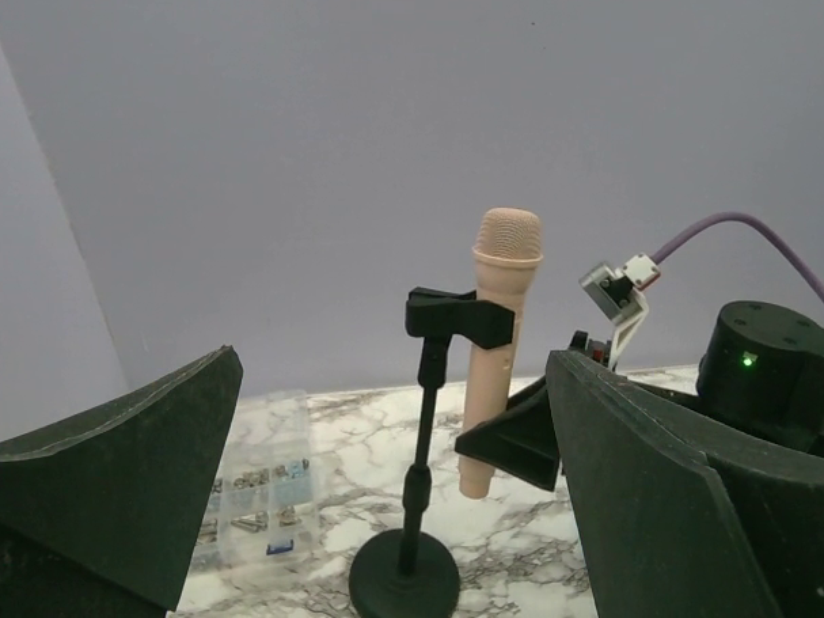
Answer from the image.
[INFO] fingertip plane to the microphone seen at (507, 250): 18 centimeters.
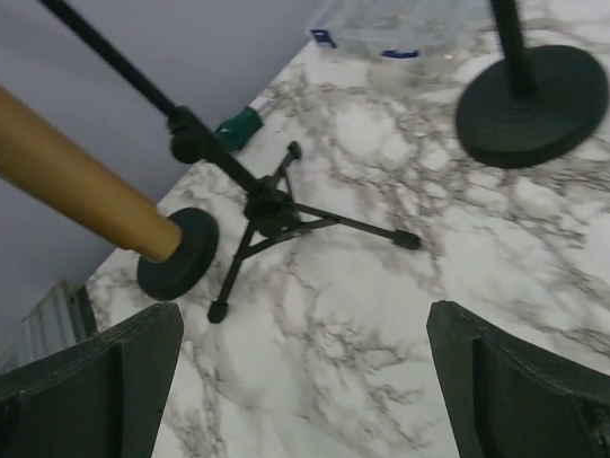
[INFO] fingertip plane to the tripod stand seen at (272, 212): 17 centimeters.
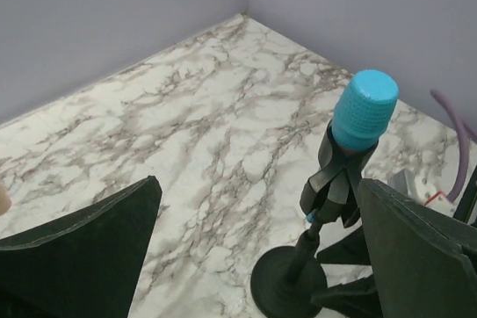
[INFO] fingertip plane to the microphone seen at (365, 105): 10 centimeters.
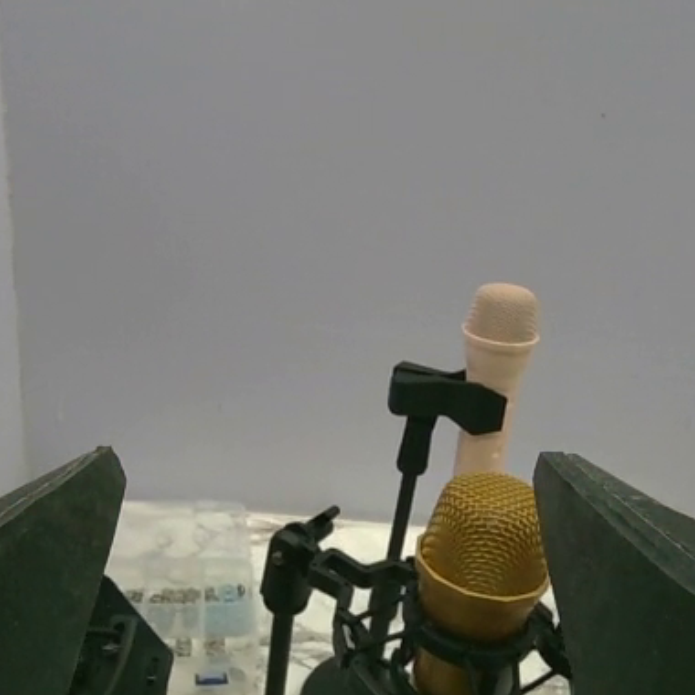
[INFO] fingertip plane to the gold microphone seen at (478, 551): 3 centimeters.
